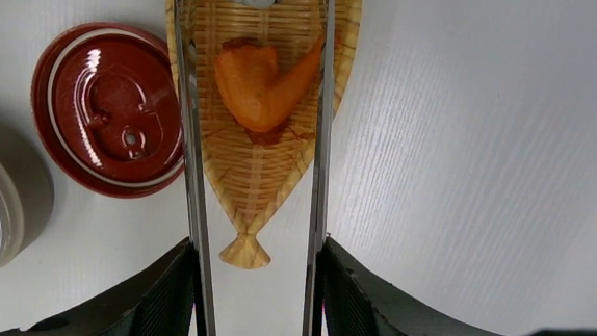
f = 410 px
What about the red lid at pixel 104,98, within 0.4 m of the jaw tips?
yes
How far ahead along the tool axis is the woven tray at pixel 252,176 from the TCP (m)?
0.091 m
